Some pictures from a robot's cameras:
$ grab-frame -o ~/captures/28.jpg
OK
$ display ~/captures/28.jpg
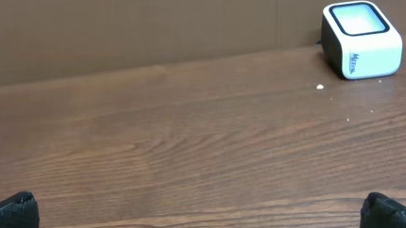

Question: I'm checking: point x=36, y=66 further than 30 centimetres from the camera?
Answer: yes

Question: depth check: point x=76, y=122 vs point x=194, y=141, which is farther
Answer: point x=76, y=122

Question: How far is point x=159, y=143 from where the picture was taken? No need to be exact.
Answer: 40 centimetres

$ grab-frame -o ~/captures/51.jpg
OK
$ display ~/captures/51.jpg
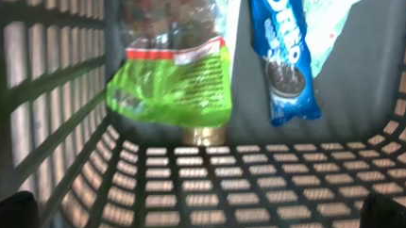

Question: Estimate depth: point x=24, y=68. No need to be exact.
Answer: 13 centimetres

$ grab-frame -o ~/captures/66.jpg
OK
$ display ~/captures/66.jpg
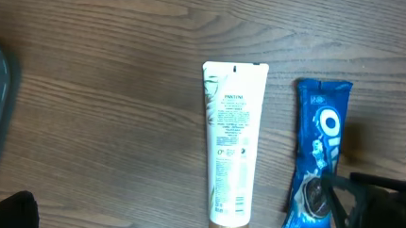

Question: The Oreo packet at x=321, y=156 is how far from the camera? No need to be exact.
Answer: 35 centimetres

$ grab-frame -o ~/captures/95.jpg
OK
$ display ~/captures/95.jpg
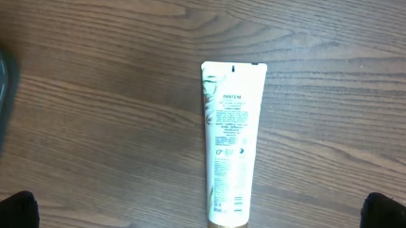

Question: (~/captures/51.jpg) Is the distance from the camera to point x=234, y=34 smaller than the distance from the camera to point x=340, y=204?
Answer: no

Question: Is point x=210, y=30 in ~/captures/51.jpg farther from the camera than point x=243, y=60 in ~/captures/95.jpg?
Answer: no

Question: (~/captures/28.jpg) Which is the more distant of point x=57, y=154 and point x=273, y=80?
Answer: point x=273, y=80

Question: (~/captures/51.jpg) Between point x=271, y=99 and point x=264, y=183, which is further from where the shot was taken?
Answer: point x=271, y=99

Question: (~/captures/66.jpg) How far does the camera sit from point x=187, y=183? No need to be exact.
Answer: 40 centimetres

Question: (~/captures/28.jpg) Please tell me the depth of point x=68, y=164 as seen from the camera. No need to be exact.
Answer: 39 centimetres

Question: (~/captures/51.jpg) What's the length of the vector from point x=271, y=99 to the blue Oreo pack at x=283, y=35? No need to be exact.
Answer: 8 centimetres

